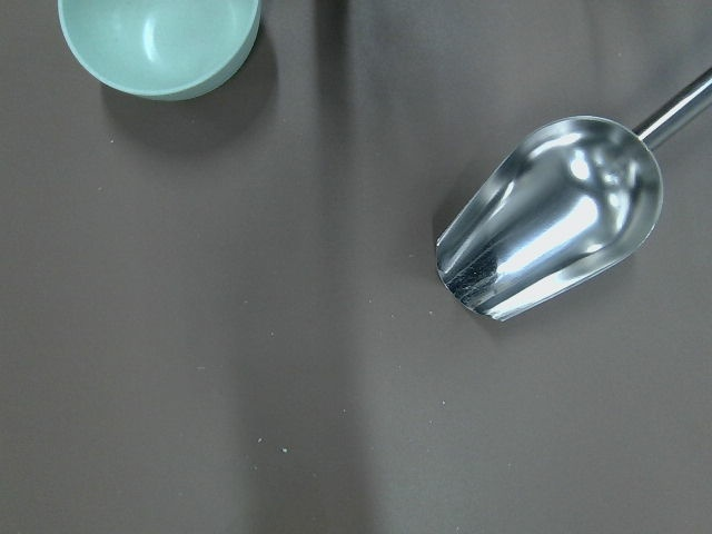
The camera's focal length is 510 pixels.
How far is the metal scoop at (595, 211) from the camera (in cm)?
32.7
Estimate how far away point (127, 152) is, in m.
0.39
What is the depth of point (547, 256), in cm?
34.0
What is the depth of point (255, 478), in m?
0.37
